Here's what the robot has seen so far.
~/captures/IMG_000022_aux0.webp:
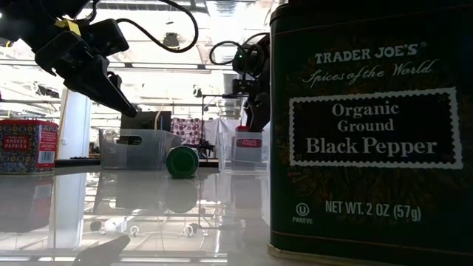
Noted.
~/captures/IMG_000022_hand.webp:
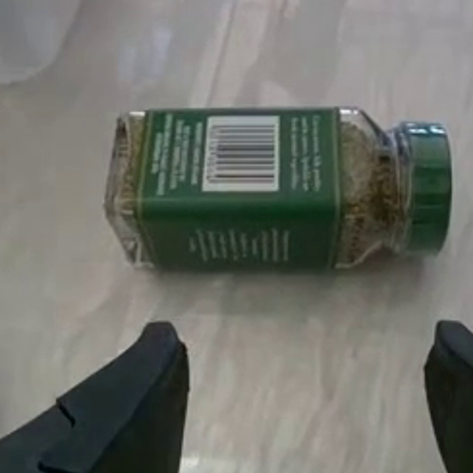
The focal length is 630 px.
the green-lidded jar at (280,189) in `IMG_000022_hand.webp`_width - 5 centimetres
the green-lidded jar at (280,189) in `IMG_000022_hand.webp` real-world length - 11 centimetres
